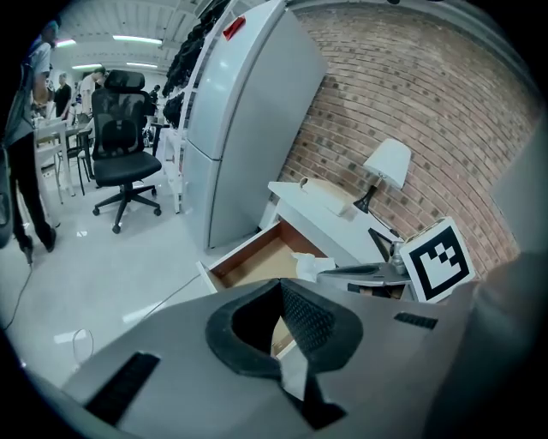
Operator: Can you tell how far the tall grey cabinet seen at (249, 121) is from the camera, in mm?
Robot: 515 mm
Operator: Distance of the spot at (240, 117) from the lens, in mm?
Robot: 473 mm
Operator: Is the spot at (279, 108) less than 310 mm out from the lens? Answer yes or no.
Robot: no
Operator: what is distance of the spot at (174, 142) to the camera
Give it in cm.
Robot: 77.4 cm
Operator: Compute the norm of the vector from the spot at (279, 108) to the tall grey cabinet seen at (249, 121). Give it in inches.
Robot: 7.9 in
